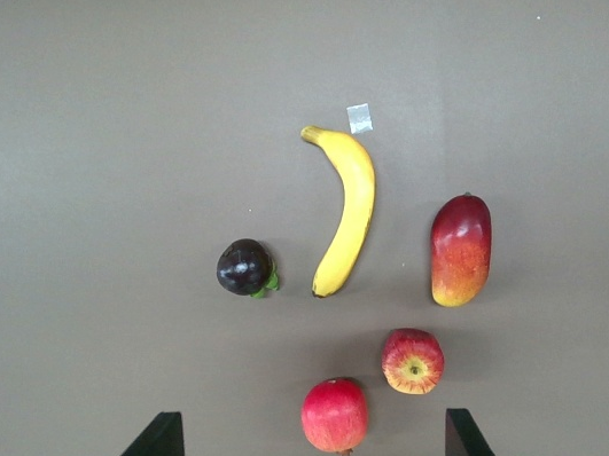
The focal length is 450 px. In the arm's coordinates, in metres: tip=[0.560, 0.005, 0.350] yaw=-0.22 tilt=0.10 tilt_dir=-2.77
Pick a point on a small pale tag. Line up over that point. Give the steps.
Small pale tag: pixel (360, 119)
Where the gripper would land: (362, 261)
Error right in the image ≈ -0.001 m
Error up in the image ≈ 0.160 m
Image right, in the arm's axes = (cos(yaw), sin(yaw)) = (cos(-0.22), sin(-0.22)) = (0.976, -0.218)
Image up, in the arm's axes = (-sin(yaw), cos(yaw)) = (0.218, 0.976)
Move = error right × image right + error up × image up = -0.001 × (0.976, -0.218) + 0.160 × (0.218, 0.976) = (0.034, 0.156) m
Target = tip + move = (0.560, 0.005) + (0.034, 0.156) = (0.594, 0.161) m
Length of the move = √(0.034² + 0.156²) = 0.160 m
Lined up to begin with (within 0.02 m)? 0.160 ≥ 0.02, so no
